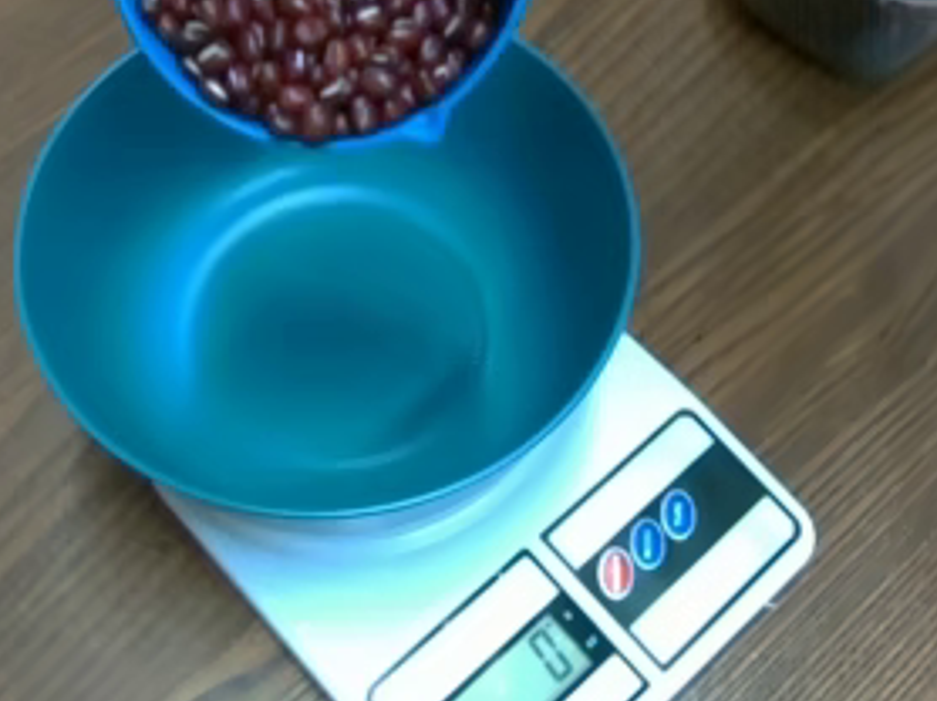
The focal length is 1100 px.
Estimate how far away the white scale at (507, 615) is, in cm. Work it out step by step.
Real size ≈ 15.1 cm
Edge pixels: (324, 687), (685, 388)
Size in the image = √((685 − 324)² + (687 − 388)²) = 469 px
Depth = focal length × real size / size in the image = 1100 × 15.1 / 469 = 35.4 cm
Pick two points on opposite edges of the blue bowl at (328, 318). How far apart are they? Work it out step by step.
Real size ≈ 16.3 cm
Edge pixels: (18, 290), (634, 274)
Size in the image = √((634 − 18)² + (290 − 274)²) = 616 px
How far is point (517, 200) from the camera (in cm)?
35.2
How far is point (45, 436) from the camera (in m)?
0.377
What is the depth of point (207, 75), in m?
0.208
